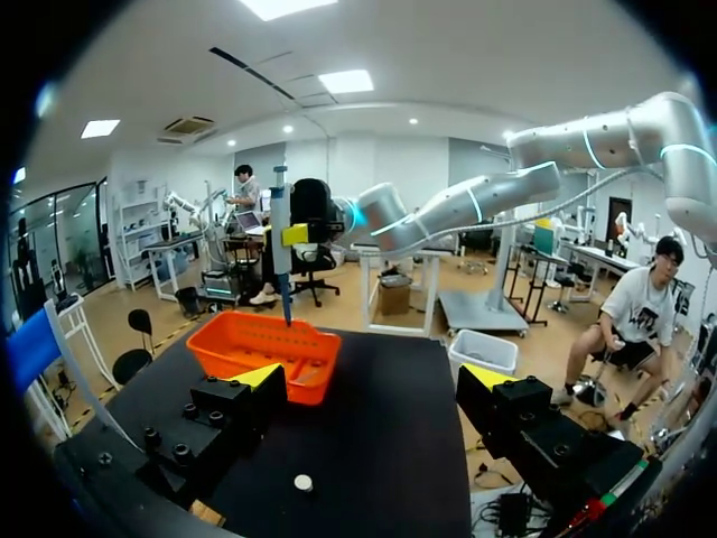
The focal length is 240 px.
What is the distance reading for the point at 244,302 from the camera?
2.346 metres

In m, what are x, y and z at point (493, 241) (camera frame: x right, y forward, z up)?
(2.119, 3.649, 0.656)

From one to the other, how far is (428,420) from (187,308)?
8.539 feet

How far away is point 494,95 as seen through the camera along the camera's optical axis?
2.055 m

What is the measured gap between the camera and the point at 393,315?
2274 millimetres

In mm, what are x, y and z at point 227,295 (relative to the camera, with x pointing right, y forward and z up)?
(-1545, 2266, -169)

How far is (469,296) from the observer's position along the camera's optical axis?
2463 millimetres

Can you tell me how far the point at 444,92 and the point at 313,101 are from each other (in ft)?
6.195

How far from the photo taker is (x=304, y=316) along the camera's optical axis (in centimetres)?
218.1

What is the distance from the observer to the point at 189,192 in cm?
390.5

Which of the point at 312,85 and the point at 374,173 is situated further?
the point at 374,173

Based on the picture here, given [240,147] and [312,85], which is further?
[240,147]

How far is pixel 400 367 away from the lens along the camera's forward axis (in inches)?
18.47

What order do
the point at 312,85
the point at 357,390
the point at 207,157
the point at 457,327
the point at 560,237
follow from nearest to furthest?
1. the point at 357,390
2. the point at 457,327
3. the point at 312,85
4. the point at 560,237
5. the point at 207,157

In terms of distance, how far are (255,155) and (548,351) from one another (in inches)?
262.24

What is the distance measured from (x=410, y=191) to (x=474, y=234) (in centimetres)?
194.4

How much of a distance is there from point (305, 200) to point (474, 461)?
1274 millimetres

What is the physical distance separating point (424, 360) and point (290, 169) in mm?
5607

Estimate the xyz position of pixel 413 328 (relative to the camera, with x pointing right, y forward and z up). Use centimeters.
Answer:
(36.7, 192.3, -40.7)

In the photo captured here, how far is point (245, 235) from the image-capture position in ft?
7.074

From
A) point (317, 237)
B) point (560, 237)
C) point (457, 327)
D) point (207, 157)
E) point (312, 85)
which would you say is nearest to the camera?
point (317, 237)

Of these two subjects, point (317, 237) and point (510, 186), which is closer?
point (317, 237)

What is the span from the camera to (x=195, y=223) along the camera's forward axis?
6.901 feet
